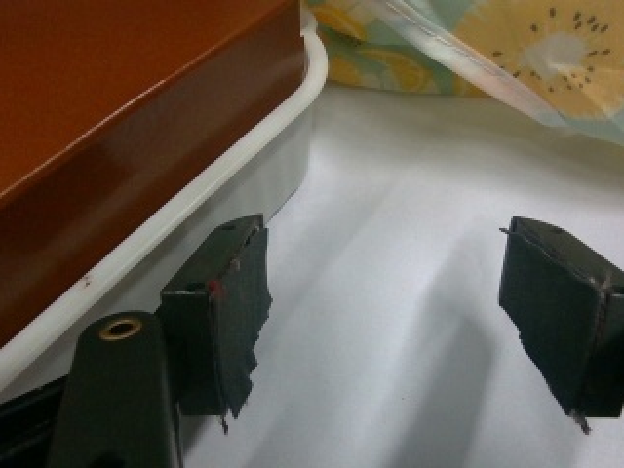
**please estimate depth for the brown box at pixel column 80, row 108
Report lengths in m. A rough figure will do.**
0.07

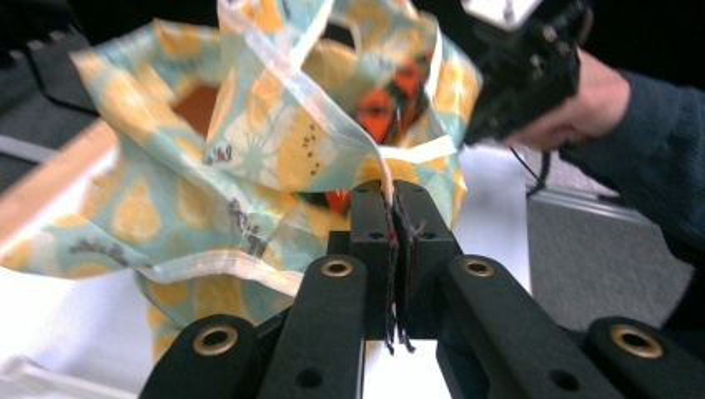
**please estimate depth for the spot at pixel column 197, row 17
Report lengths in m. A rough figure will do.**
1.28

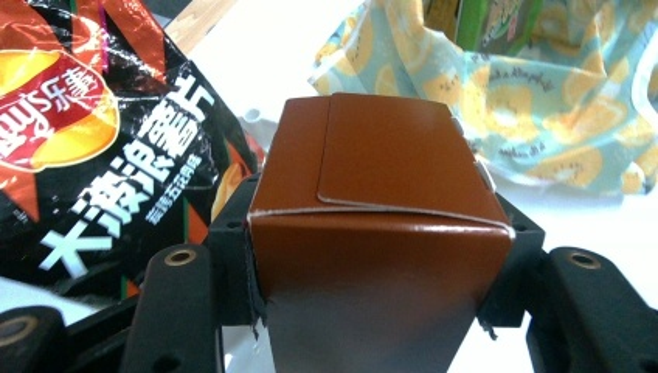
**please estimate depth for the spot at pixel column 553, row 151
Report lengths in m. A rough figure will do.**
0.22

